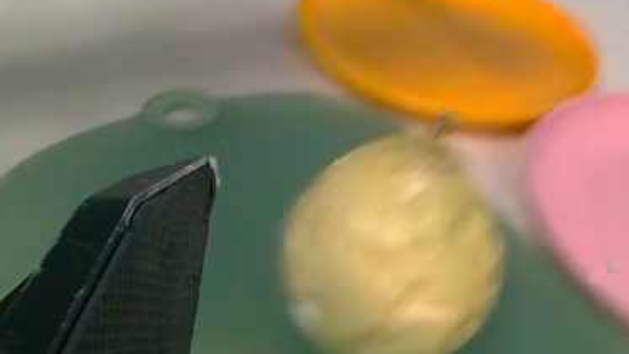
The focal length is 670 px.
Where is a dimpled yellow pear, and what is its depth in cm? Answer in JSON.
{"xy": [393, 243], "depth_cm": 20.3}
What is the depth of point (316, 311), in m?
0.21
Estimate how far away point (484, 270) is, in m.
0.22
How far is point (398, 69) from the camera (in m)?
0.41
